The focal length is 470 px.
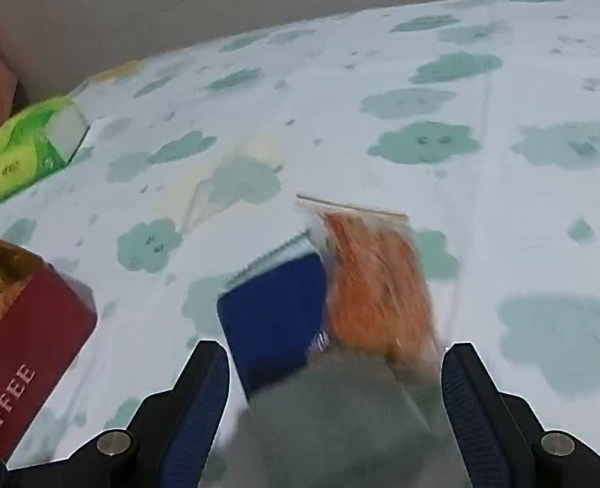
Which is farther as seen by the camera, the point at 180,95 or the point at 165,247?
the point at 180,95

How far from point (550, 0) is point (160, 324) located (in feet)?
1.481

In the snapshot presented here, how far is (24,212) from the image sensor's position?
44.4cm

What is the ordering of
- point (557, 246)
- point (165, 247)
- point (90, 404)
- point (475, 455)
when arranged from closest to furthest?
point (475, 455) → point (557, 246) → point (90, 404) → point (165, 247)

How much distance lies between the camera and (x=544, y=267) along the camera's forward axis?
0.182 m

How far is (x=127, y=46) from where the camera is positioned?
161.9cm

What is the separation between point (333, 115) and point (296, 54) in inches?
6.47

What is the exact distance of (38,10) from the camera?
166.3cm

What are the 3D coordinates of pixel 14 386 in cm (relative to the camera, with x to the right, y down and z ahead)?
(-15.8, 7.9, 21.6)

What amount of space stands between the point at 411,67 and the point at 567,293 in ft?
0.813

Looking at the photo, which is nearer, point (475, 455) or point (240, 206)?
point (475, 455)

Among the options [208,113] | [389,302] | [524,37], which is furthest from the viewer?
[208,113]

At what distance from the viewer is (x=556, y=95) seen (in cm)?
26.2

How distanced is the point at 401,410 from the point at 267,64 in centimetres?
40.7

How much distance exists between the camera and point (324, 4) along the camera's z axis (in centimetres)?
117.4

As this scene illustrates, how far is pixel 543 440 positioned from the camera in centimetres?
7.3

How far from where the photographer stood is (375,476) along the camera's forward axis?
14.8cm

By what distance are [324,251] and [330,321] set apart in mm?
60

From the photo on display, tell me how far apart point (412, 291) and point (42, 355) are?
0.202 metres

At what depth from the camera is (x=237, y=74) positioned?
0.482 meters

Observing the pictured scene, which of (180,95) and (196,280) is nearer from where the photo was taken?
(196,280)

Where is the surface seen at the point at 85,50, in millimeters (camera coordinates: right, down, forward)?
(-934, -814, 1740)

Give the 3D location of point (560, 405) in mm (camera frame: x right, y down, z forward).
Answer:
(90, 58, 140)
